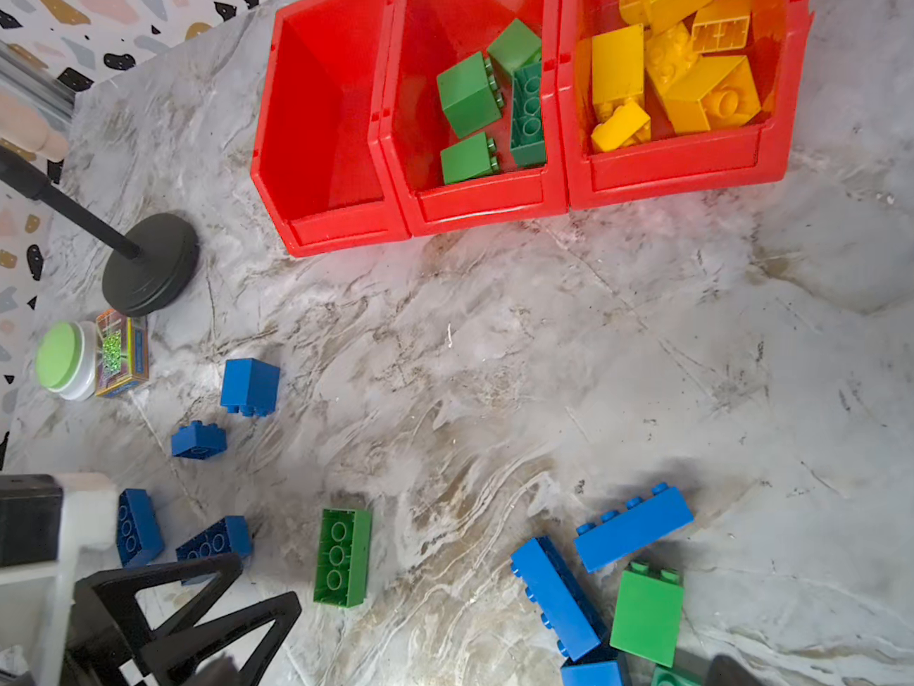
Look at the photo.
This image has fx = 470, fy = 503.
- From the camera's view, to catch the blue brick @ (x=249, y=377) before it topples sideways into the blue lego @ (x=610, y=539), put the support on its left or right side?
= right
- Which of the blue brick @ (x=249, y=377) or the blue lego @ (x=610, y=539) would come nearer the other if slid leftward in the camera's view?
= the blue lego
- In a right-to-left scan of the image, is the green brick @ (x=648, y=613) met after or before the midpoint?
= before
- To find the green brick @ (x=648, y=613) in a copy of this photo flipped top-to-bottom, should you look on the right or left?
= right
- Cutting a taut straight cable from the camera to each object, which object, the blue brick @ (x=249, y=377) or the green brick @ (x=648, y=613), gets the longer cable?
= the blue brick
